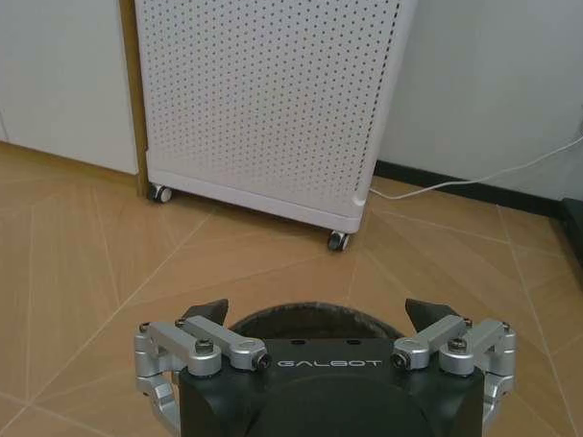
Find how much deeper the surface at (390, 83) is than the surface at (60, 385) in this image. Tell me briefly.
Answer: By about 15.2 cm.
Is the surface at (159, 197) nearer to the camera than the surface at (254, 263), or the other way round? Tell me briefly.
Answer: That's the surface at (254, 263).
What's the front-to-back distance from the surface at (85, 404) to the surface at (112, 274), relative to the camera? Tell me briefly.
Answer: 23.1 cm behind.
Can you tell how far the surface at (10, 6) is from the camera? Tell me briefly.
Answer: Roughly 84.2 cm.
